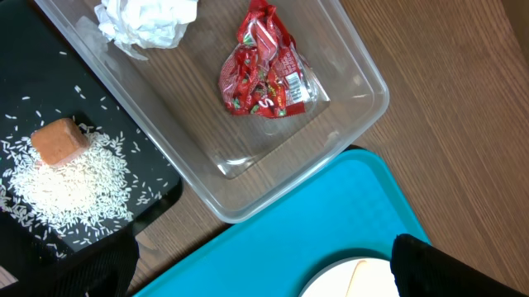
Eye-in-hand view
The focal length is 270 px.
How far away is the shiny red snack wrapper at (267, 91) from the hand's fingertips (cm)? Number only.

21.5

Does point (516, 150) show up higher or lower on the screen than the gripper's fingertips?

higher

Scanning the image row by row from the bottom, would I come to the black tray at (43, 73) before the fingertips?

no

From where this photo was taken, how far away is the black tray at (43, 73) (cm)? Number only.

27.2

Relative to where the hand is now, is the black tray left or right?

left

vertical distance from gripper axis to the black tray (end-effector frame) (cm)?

2.2 up

